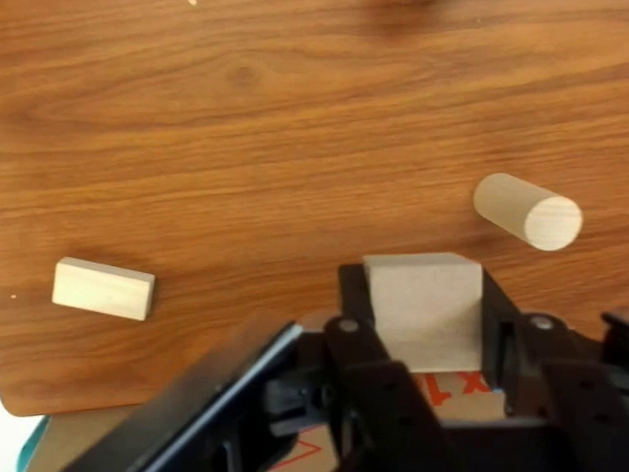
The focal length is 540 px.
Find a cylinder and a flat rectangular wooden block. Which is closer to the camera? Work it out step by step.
Cylinder: at (527, 211), depth ≈ 30.1 cm
Flat rectangular wooden block: at (103, 288), depth ≈ 36.5 cm
Comparison: 30.1 < 36.5
Closer to the camera: cylinder
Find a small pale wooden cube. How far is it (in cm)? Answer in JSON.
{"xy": [427, 314], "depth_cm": 15.7}
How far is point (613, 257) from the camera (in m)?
0.386
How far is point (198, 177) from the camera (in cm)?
36.2
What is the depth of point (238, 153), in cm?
35.6
